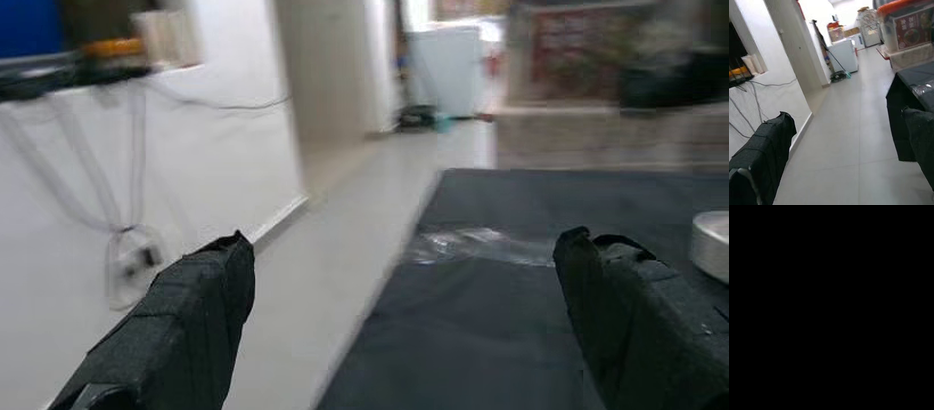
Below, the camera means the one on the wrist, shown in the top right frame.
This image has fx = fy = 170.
Looking at the point at (x=897, y=199) and the point at (x=933, y=102), the camera sits closer to the point at (x=933, y=102).
In the real scene, the point at (x=908, y=62) and the point at (x=775, y=127) are separated by 111 cm, point to point.
The camera sees the point at (x=775, y=127) at a depth of 8 cm.
Looking at the point at (x=908, y=62) and the point at (x=758, y=141), what sits nearer the lens is the point at (x=758, y=141).
Judging by eye, the point at (x=897, y=140) is 85 cm from the camera.
